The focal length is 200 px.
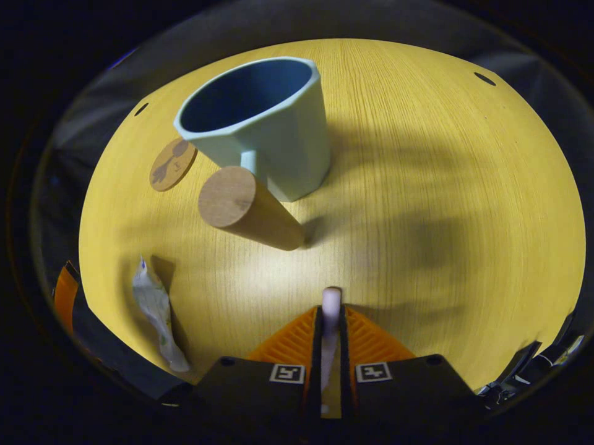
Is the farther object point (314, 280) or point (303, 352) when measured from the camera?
point (314, 280)

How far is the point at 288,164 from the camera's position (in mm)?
102

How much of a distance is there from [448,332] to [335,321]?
0.100m

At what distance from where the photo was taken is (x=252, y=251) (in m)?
0.154

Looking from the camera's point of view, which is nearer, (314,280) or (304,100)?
(304,100)

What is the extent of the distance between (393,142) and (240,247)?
0.167 metres

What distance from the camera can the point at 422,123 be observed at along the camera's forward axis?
0.144 meters

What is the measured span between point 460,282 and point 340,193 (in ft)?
0.423

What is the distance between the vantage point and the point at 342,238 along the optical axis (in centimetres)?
14.0

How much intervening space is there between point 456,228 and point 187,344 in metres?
0.293

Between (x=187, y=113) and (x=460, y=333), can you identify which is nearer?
(x=187, y=113)

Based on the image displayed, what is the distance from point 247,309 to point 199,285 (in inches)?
2.14

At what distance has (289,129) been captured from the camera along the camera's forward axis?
0.250ft

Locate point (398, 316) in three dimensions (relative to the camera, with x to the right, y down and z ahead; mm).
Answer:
(72, 80, 117)

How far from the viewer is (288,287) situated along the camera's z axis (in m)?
0.142

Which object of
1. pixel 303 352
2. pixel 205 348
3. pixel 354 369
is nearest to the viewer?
pixel 354 369

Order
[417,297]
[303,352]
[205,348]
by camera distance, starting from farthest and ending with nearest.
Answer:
[205,348], [417,297], [303,352]

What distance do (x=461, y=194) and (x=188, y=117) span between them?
0.204m

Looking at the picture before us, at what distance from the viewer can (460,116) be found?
13.5 centimetres

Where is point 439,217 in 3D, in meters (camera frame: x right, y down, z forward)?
(0.109, -0.005, 0.125)

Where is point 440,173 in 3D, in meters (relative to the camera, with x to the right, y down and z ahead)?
(0.120, -0.049, 0.131)

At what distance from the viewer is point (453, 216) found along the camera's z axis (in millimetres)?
122

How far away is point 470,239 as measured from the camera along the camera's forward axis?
4.48 inches
